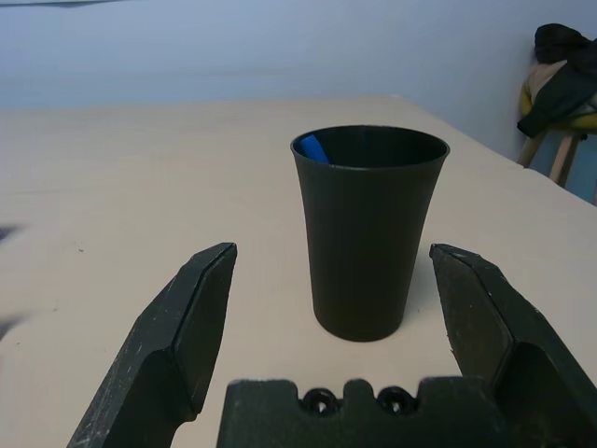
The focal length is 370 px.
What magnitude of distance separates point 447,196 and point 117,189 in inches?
15.79

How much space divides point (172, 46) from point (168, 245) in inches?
37.47

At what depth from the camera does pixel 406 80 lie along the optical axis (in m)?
1.300

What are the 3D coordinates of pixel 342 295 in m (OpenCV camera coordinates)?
(0.027, 0.043, 0.219)

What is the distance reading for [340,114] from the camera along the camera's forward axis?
81.4cm

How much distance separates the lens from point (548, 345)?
0.075 meters

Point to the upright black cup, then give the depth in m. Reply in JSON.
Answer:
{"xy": [366, 234], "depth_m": 0.192}

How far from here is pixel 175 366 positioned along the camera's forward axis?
0.262ft

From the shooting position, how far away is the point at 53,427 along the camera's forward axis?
18.4cm

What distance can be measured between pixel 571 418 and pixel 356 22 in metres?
1.269

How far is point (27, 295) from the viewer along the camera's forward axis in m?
0.278

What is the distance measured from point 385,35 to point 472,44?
1.086ft

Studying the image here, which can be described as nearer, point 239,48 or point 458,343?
point 458,343

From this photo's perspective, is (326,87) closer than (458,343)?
No

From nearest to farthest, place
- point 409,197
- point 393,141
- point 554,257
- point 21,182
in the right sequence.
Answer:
1. point 409,197
2. point 393,141
3. point 554,257
4. point 21,182

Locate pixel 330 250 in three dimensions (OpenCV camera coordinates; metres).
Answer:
(0.019, 0.015, 0.206)

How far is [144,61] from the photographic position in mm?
1090

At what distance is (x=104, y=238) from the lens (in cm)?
35.3
